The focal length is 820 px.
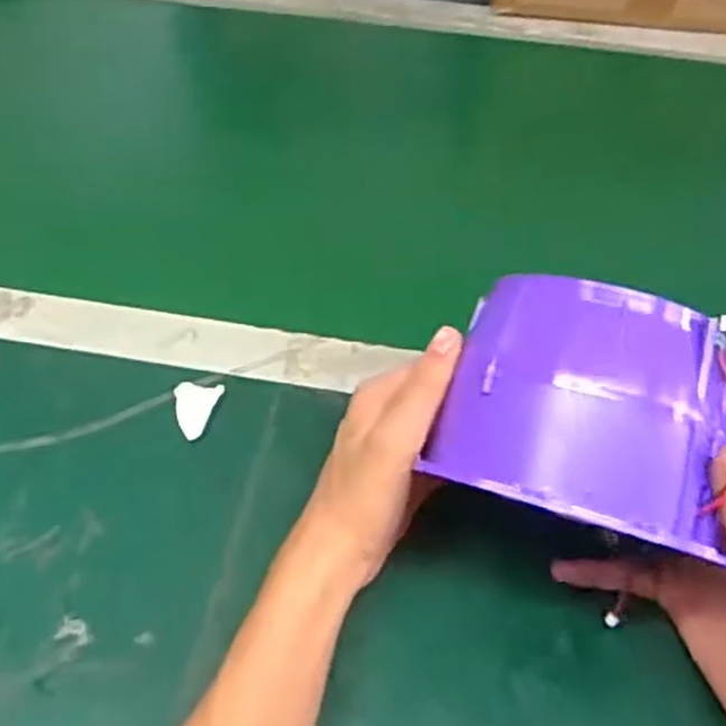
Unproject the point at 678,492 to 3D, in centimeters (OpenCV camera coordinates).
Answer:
(12.3, 4.9, 34.2)

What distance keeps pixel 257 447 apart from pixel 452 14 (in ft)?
1.69

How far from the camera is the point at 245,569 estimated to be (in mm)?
444

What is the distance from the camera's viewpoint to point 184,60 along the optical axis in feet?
3.19

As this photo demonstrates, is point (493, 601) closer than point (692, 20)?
Yes

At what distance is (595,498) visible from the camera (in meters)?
0.33

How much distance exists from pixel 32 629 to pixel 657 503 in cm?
30.1

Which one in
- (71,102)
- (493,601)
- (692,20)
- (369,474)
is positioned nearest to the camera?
(369,474)

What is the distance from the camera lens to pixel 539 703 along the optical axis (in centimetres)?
41.4

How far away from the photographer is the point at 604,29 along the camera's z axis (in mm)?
763

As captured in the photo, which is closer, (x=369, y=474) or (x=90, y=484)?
(x=369, y=474)

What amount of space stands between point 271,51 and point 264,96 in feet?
0.20

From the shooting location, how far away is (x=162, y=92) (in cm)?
96.6

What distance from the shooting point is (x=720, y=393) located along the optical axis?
35.8 centimetres

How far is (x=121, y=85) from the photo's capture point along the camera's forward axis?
0.95 metres

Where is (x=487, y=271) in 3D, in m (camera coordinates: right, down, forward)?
(0.160, -0.123, 1.068)

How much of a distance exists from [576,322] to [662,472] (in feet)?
0.24

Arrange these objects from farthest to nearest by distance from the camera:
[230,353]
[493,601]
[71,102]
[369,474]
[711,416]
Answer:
[71,102] → [230,353] → [493,601] → [369,474] → [711,416]

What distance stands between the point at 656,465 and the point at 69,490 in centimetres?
30.5

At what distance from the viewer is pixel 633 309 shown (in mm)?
373

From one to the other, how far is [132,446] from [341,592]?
0.16 meters

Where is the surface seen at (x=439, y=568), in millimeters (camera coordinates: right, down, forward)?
(38, 102, 445)
